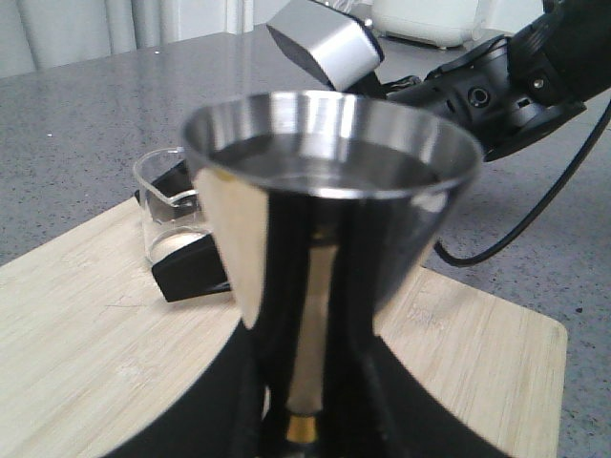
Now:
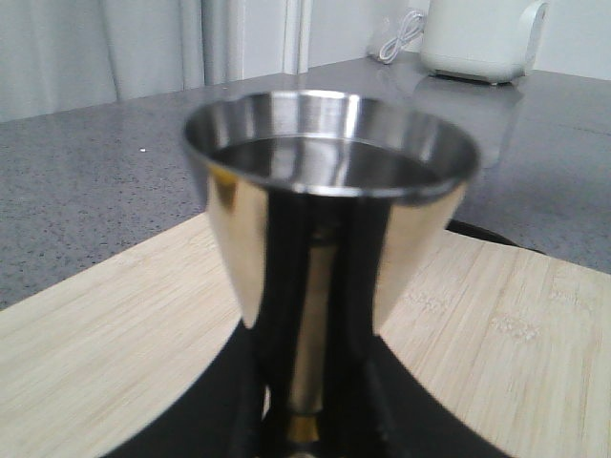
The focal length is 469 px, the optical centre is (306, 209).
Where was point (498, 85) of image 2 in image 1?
[447, 49]
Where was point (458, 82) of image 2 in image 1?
[408, 45]
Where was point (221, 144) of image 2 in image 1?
moved
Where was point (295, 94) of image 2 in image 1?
moved
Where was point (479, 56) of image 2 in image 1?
[428, 19]
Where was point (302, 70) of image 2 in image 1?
[247, 28]
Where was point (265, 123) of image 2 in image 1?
moved
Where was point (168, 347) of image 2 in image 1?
[11, 387]
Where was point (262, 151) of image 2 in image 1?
moved
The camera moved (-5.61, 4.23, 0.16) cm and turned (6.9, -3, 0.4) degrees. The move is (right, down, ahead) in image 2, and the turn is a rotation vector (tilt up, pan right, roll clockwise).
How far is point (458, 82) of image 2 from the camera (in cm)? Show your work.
Same point in image 1: (408, 45)
Lens distortion: small
Without the rotation = (408, 45) rotated by (-6.9, 3, -0.4) degrees = (429, 104)
Disparity in x = 429 − 458 = -29 px
Pixels from centre = 429 − 306 = 123 px
Depth = (focal length × move right − pixels from centre × move ahead) / disparity = (469 × (-5.61) − 123 × 0.16) / (-29) = (-2631.09 − 19.68) / (-29) = -2650.77 / (-29) = 91.4 cm
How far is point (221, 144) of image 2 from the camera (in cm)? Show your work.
Same point in image 1: it moved, so can't triangulate
Depth by eye ≈ 9.0 cm
